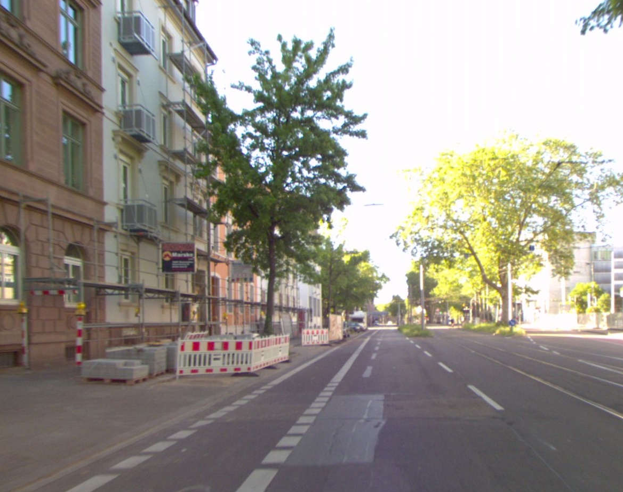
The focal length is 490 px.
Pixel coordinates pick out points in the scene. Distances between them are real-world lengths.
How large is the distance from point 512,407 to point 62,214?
13.4 meters

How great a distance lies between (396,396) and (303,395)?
2.46 m

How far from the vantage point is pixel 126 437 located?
7310 mm

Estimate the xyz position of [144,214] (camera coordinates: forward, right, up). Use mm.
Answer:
(18708, -5770, 1004)

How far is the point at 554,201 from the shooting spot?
52694 millimetres

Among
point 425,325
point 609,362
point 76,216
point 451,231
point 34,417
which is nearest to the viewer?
point 34,417

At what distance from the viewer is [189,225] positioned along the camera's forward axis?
2172cm

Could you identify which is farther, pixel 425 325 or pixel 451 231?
pixel 451 231

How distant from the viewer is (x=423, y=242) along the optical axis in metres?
51.9

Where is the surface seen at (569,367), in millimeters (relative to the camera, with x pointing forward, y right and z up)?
(12516, 7333, -3362)

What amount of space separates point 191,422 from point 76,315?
8.84 metres

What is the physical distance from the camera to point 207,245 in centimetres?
2618

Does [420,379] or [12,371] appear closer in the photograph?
[420,379]

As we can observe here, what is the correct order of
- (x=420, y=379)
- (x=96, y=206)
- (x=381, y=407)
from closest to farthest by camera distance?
(x=381, y=407) → (x=420, y=379) → (x=96, y=206)

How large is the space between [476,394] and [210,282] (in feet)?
63.0

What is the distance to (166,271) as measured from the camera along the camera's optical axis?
731 inches

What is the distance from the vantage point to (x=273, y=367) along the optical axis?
56.6 feet

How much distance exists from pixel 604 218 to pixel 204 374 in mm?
47325

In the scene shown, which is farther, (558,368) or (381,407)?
(558,368)

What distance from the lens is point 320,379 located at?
43.5ft

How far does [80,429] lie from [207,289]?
1839cm

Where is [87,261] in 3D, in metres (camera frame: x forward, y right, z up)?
(16.55, -6.89, -0.63)

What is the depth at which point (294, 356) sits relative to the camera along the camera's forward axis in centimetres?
2037
